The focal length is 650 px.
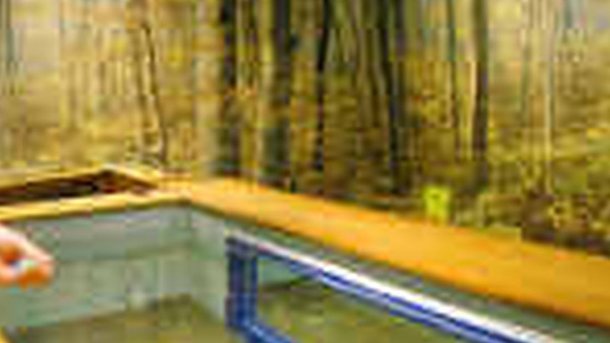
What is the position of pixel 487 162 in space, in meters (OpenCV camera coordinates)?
(1.14, -0.08, 4.64)

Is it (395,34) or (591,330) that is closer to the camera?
(591,330)

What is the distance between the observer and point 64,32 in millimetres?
4217

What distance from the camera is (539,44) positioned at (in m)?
4.12

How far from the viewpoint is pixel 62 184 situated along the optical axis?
13.6 ft

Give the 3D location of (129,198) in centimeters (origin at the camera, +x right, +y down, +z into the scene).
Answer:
(-100, 16, 366)

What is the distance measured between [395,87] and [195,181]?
73.2 inches

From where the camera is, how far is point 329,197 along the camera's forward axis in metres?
5.33

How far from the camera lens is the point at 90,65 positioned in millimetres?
4355

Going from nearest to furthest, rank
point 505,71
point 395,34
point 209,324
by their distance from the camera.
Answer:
point 209,324 < point 505,71 < point 395,34

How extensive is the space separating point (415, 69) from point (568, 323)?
3.12 metres

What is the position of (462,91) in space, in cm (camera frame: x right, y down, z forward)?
(102, -56, 470)

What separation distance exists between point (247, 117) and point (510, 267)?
280 cm

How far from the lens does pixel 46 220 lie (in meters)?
3.22

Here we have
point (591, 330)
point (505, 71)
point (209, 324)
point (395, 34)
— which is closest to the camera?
point (591, 330)

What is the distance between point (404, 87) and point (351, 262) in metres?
2.61

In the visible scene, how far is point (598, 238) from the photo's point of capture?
13.2 feet

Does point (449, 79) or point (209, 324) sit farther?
point (449, 79)

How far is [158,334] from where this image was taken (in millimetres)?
3428

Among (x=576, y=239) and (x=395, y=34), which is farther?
(x=395, y=34)

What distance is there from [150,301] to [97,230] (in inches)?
22.2

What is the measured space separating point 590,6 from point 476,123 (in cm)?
109

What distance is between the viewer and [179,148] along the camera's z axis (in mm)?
4807
